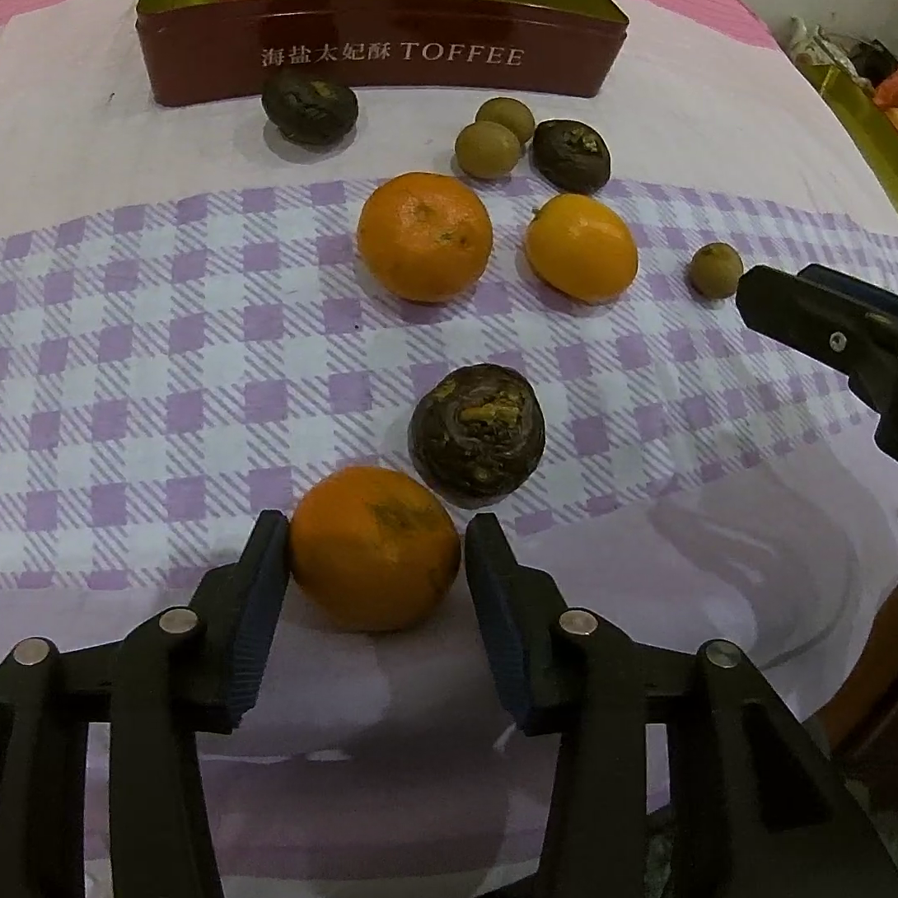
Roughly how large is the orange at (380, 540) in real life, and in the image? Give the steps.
Physical size ≈ 3.7 cm
Opposite edges: (317, 604), (429, 492)
Size in pixels = √((429 - 317)² + (604 - 492)²) = 158 px
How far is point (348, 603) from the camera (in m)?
0.106
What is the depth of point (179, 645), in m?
0.070
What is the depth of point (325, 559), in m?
0.105
